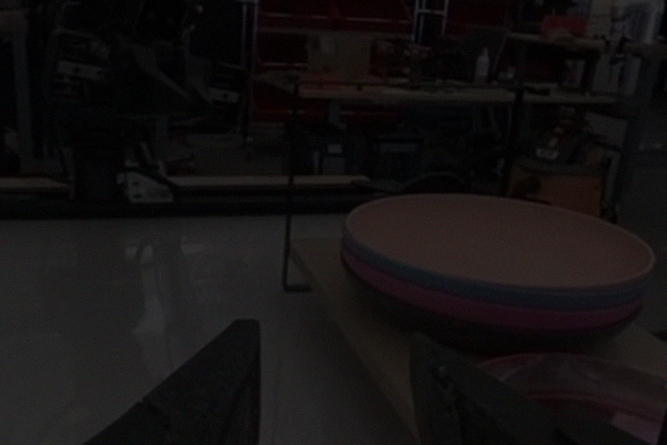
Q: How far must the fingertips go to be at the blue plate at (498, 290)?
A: 27.3 cm
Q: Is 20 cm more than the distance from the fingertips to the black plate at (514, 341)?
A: no
